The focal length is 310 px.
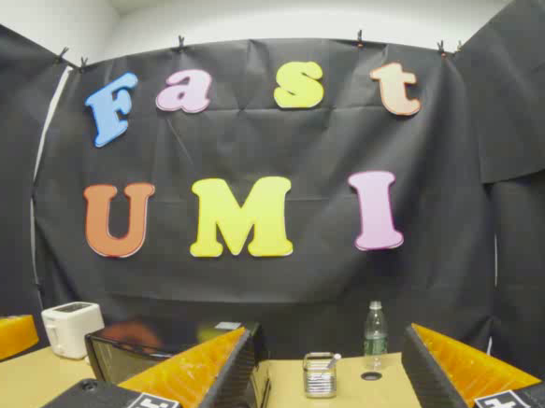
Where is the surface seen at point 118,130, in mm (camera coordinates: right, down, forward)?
(-712, -376, 1196)

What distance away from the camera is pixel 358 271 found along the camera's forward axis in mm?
922

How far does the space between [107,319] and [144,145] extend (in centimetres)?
80.9

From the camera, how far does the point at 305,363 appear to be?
1.993ft

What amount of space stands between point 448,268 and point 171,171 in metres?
1.08

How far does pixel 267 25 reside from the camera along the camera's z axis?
4.426 ft

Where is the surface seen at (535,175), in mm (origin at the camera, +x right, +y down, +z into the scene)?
(780, -113, 644)

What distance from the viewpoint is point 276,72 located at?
120.3 cm

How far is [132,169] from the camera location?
1.14m

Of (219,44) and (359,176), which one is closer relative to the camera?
(359,176)

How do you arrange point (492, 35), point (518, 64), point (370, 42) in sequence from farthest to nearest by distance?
point (370, 42) > point (492, 35) > point (518, 64)

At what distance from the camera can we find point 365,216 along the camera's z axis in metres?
0.96

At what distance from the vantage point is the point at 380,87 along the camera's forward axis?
3.663ft

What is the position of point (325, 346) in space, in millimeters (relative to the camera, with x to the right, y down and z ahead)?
(158, 531, 870)

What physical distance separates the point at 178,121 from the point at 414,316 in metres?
1.22

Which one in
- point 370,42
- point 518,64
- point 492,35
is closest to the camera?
point 518,64

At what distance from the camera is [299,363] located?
739 mm

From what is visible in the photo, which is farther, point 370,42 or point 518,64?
point 370,42

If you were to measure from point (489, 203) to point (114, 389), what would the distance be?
1.14 meters

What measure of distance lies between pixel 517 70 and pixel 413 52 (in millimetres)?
582

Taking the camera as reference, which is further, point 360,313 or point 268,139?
point 268,139

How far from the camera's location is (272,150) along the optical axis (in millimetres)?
1117

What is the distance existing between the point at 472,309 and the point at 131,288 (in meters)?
1.22
